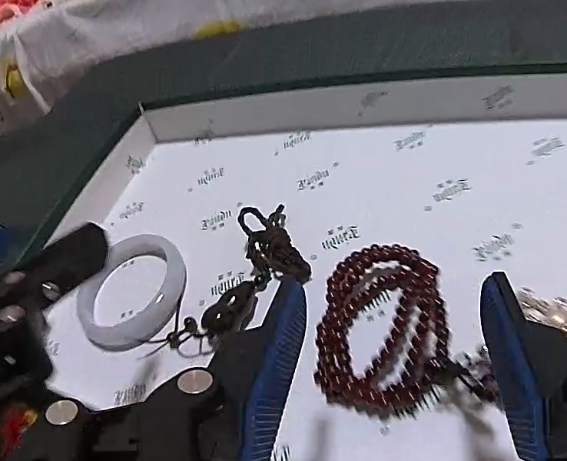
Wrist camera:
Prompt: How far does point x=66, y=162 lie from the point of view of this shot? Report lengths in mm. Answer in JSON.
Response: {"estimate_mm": 396}

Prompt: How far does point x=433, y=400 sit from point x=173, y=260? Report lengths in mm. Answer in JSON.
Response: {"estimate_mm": 146}

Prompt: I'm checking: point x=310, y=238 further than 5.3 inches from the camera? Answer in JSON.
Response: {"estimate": true}

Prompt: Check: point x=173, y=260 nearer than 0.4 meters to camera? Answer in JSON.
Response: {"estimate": true}

